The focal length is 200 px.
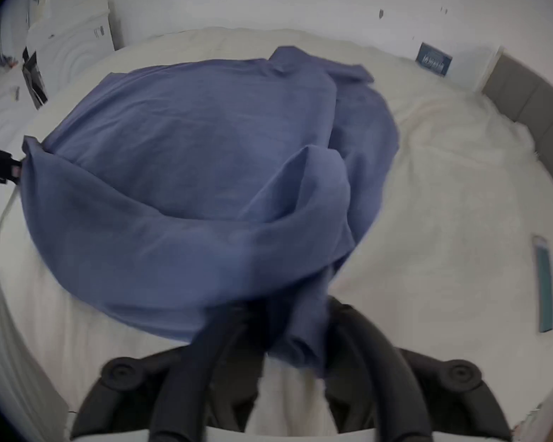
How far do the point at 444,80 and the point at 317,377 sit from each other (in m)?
0.96

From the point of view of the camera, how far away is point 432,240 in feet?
0.43

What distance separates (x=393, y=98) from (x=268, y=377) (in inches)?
14.86

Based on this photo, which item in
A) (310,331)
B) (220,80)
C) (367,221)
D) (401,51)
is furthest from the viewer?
(401,51)

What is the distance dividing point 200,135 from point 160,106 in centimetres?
10.9

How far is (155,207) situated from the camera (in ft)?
0.45

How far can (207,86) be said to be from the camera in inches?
9.10

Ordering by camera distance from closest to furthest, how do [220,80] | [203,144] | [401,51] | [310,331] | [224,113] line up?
[310,331]
[203,144]
[224,113]
[220,80]
[401,51]

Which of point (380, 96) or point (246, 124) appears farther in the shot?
point (380, 96)

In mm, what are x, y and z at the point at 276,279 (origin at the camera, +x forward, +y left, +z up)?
(99, 0, -29)

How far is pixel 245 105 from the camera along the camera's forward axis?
20.0cm

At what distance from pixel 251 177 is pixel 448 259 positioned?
176 mm

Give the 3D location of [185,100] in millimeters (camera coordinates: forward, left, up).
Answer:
(212, 120, 151)

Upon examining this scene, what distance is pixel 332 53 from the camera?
0.37m

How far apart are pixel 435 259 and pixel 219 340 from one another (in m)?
0.16

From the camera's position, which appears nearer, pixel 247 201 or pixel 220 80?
pixel 247 201

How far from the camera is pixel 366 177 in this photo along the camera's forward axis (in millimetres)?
148

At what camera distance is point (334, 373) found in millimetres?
71

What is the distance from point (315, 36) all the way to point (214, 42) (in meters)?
0.39

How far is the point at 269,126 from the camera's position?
180 millimetres

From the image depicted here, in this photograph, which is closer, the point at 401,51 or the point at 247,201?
the point at 247,201

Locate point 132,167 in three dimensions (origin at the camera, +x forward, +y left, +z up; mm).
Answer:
(156, 138, 48)

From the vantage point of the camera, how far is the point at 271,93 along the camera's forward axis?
0.21 m
